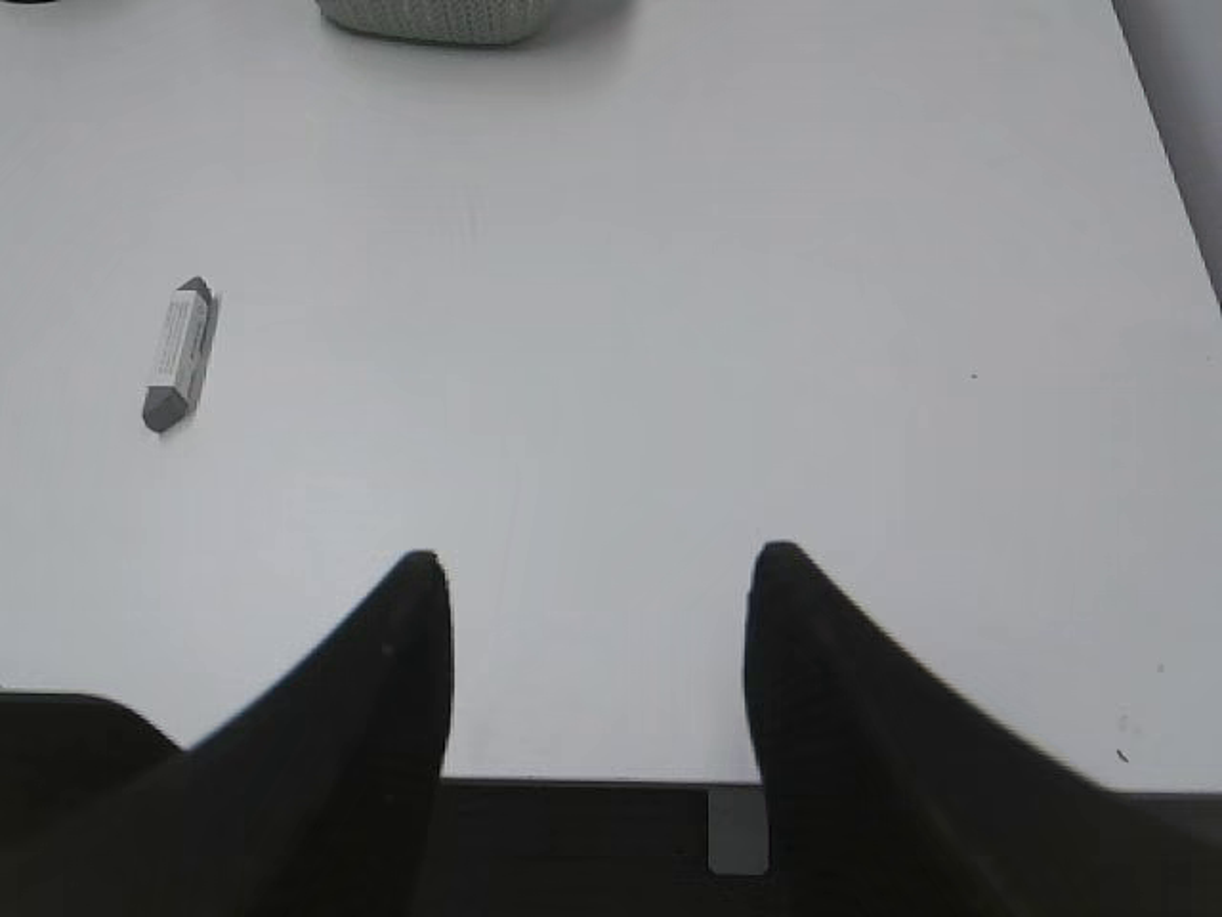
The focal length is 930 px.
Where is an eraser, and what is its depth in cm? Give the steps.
Position in the image: (178, 356)
Edge pixels: (163, 432), (202, 277)
Apparent span = √((202 - 163)² + (432 - 277)²) = 160 px
Physical span ≈ 6.5 cm
Distance = focal length · physical span / apparent span = 930 · 6.5 / 160 = 37.8 cm
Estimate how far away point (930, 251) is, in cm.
41.0
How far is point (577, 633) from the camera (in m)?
0.328
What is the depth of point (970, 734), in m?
0.078
